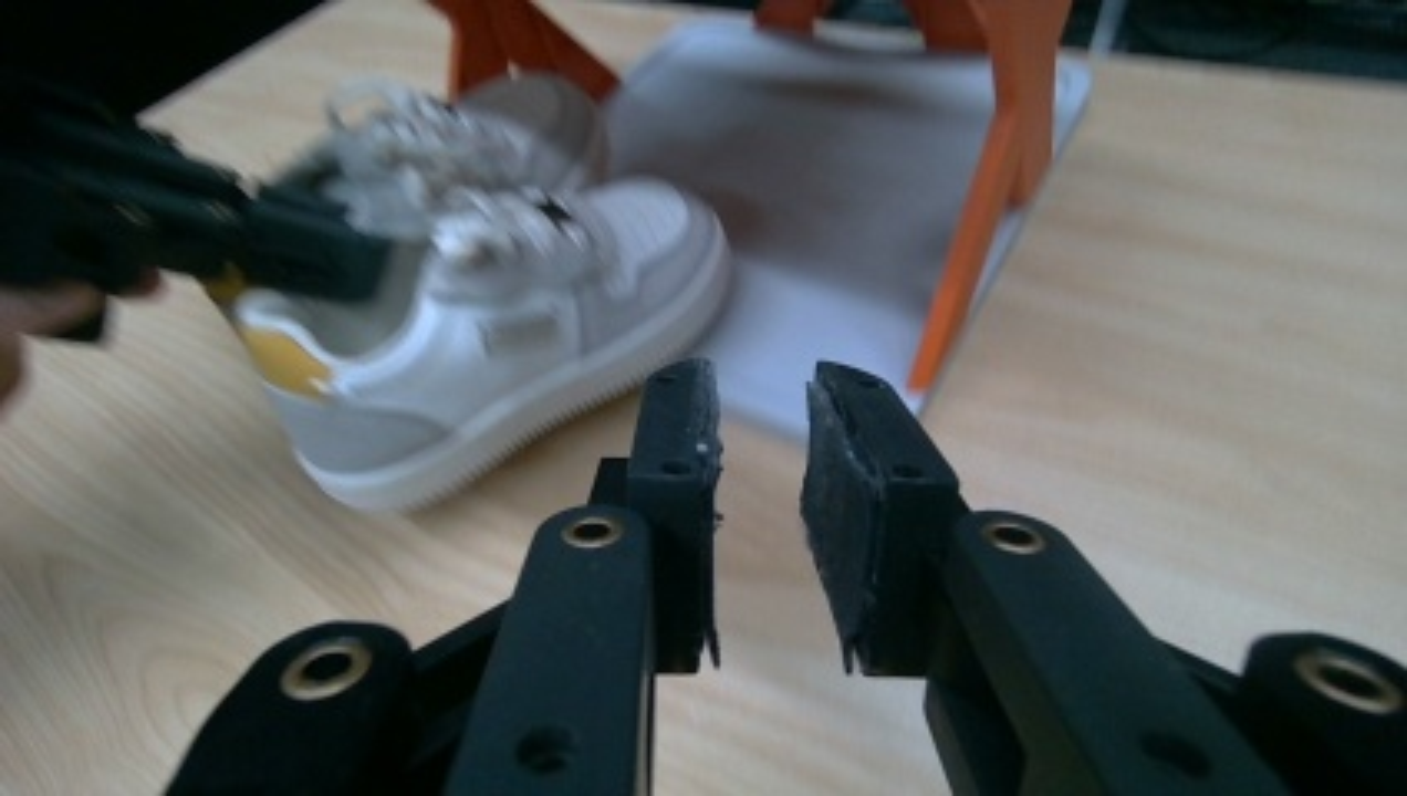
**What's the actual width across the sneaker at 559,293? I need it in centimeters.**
~7.5 cm

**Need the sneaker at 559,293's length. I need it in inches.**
~6.1 in

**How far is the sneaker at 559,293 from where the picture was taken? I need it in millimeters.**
~218 mm

